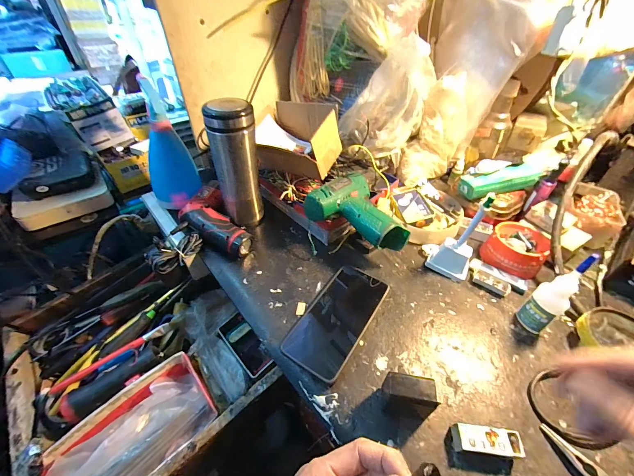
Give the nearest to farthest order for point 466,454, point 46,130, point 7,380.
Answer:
1. point 466,454
2. point 7,380
3. point 46,130

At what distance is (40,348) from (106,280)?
0.458ft

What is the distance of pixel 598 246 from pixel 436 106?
0.362 metres

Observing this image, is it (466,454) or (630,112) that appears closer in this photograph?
(466,454)

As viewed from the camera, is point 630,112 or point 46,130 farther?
point 46,130

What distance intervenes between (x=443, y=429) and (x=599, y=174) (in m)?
0.602

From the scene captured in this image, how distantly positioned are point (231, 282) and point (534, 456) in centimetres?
40.3

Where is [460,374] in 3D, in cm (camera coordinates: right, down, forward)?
(16.7, 15.9, 33.6)

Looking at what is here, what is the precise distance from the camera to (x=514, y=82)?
52.1 centimetres

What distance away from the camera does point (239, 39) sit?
0.555m

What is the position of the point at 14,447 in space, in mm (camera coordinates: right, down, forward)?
(-396, 273, 378)

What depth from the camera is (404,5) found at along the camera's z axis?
1.566 ft

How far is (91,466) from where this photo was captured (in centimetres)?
36.0

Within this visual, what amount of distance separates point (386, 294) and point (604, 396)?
0.240 metres

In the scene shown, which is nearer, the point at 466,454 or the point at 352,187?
the point at 466,454

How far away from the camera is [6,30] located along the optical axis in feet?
5.635

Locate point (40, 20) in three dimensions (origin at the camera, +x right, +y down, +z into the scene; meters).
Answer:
(-1.643, -1.291, 1.718)

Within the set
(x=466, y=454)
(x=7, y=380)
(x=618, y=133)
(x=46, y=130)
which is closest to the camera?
(x=466, y=454)

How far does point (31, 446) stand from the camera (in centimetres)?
36.7

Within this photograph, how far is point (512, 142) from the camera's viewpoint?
1.856ft

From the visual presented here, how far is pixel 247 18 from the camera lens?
1.793 ft

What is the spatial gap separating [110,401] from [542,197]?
748 millimetres

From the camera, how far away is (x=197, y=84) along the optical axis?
52.5 centimetres
